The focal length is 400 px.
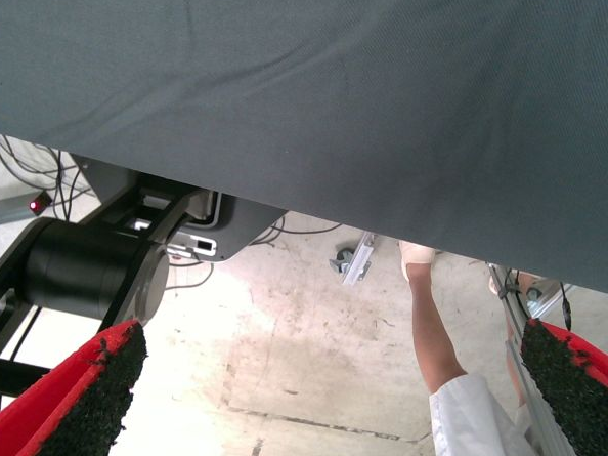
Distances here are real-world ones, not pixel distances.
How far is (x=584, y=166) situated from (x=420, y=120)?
0.315 feet

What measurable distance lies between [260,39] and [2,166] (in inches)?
56.97

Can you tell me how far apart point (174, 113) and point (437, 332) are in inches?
39.44

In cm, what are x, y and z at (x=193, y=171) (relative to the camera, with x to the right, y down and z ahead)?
(-6.5, -3.3, 23.5)

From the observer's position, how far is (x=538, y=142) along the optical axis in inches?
8.28

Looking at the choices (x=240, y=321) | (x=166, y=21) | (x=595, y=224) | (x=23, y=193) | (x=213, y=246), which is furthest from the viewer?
(x=240, y=321)

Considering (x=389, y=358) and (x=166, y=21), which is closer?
(x=166, y=21)

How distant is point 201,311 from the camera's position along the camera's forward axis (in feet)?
5.550

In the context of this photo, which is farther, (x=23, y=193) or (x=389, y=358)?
(x=389, y=358)

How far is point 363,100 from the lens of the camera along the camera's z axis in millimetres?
204

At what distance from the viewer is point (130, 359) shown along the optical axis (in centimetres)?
8.6

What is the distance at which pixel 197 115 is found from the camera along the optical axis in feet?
0.701

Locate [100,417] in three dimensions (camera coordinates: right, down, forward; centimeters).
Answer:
(-3.9, 3.7, 7.4)

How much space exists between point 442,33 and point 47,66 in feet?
0.643

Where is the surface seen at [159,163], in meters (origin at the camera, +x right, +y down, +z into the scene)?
(-0.085, -0.038, 0.232)

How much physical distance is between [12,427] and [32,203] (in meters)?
1.498

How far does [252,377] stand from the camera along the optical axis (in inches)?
78.11

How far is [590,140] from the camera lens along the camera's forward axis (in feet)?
0.682

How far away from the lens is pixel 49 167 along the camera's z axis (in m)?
1.259

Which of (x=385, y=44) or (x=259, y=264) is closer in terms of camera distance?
(x=385, y=44)

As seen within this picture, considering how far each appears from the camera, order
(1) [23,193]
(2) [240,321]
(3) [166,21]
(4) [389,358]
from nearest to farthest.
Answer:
(3) [166,21]
(1) [23,193]
(2) [240,321]
(4) [389,358]

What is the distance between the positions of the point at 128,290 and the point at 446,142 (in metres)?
0.402

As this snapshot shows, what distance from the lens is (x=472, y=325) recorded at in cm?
174.0
